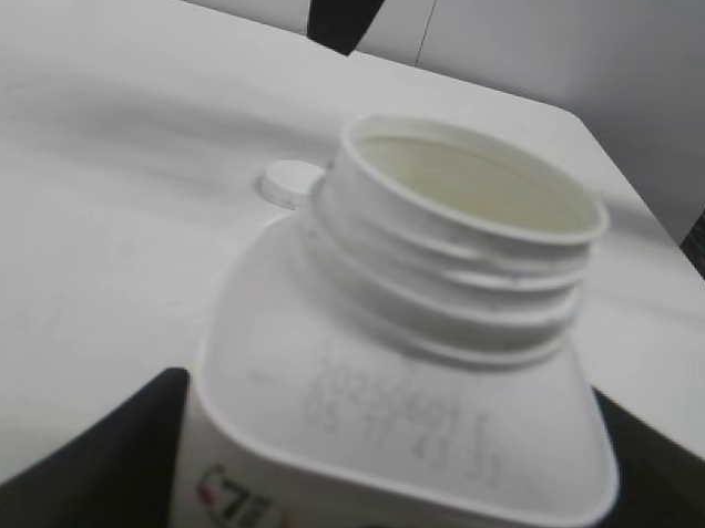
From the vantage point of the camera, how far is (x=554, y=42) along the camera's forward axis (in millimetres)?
577

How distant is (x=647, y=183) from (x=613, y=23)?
0.684 ft

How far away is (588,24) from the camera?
0.565m

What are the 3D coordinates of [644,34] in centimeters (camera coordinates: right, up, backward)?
(30.8, 24.2, -56.9)

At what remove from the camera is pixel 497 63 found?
1.938 feet

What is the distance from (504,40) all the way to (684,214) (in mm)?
341

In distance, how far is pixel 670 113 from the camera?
2.035 feet

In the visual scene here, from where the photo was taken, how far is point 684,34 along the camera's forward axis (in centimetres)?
56.8

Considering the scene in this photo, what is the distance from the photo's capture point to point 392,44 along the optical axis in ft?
1.902

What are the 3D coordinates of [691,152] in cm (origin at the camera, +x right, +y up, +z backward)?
(40.4, 13.4, -64.9)

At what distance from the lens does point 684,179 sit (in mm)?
672

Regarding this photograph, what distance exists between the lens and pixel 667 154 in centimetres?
65.1

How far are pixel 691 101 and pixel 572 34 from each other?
16.5 centimetres

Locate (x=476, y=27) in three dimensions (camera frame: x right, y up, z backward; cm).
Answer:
(13.0, 25.0, -56.9)

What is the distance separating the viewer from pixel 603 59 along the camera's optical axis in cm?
58.5
